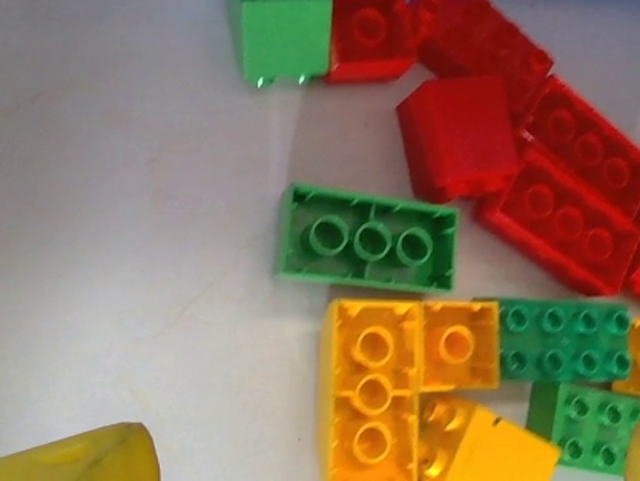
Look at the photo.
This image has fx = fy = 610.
Q: The yellow brick near 484,463: left or right of the hand?
A. left B. right
A: B.
Q: Which way must you shift to be aligned with the green brick near 347,237: left or right?
A. left B. right
A: A.
Q: how far is the orange-yellow brick near 372,337 off the gripper centerline, left or right in centimeters?
A: left by 0.6cm
